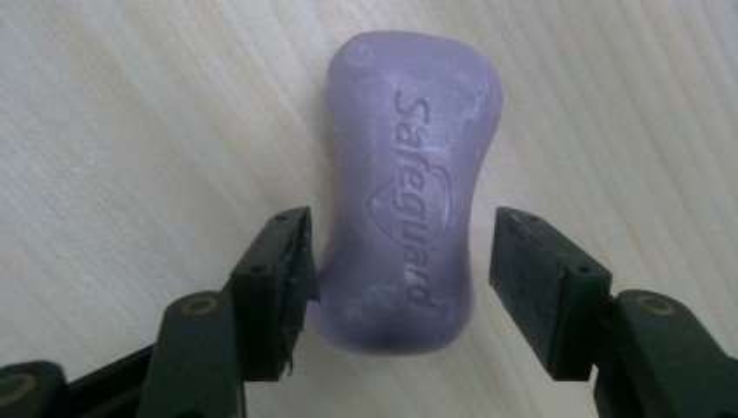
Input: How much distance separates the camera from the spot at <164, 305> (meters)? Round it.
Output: The camera is 0.13 m from the spot at <164, 305>.
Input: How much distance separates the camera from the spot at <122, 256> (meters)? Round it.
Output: The camera is 0.12 m from the spot at <122, 256>.
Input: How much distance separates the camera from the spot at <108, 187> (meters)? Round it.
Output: The camera is 0.12 m from the spot at <108, 187>.
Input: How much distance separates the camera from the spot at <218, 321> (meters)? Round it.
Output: The camera is 0.06 m from the spot at <218, 321>.
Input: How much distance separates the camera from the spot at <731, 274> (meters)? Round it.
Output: The camera is 0.16 m from the spot at <731, 274>.
